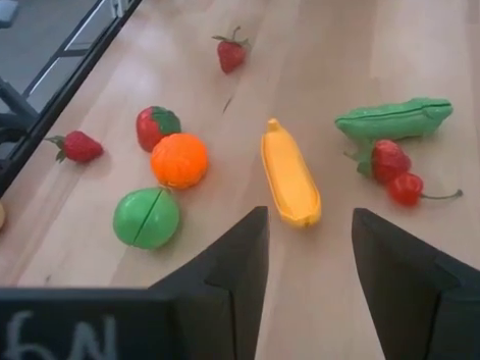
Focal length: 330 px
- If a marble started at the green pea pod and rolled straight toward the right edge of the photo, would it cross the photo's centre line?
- no
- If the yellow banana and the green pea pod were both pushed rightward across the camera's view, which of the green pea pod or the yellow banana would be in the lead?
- the green pea pod
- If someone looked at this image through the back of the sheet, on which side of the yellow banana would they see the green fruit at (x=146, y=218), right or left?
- right
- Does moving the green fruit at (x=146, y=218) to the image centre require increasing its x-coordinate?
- yes
